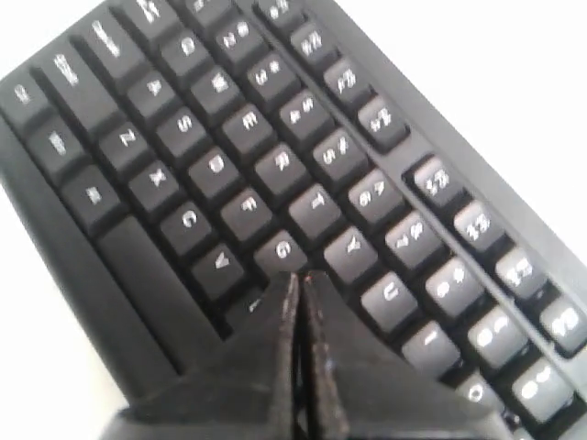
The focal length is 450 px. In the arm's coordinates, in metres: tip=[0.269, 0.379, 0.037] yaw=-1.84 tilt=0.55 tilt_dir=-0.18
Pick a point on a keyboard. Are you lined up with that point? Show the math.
Keyboard: at (198, 148)
Where the gripper would land: (301, 320)
Error right in the image: about -0.037 m
Error up in the image: about 0.059 m
Image right, in the arm's axes = (cos(yaw), sin(yaw)) = (cos(-1.84), sin(-1.84)) = (-0.266, -0.964)
Image up, in the arm's axes = (-sin(yaw), cos(yaw)) = (0.964, -0.266)
Move = error right * image right + error up * image up = -0.037 * (-0.266, -0.964) + 0.059 * (0.964, -0.266) = (0.067, 0.020) m
Target = tip + move = (0.269, 0.379) + (0.067, 0.020) = (0.336, 0.399) m
Distance to move = sqrt(0.067^2 + 0.020^2) = 0.070 m
Lined up (within 0.02 m)? 0.070 >= 0.02, so no
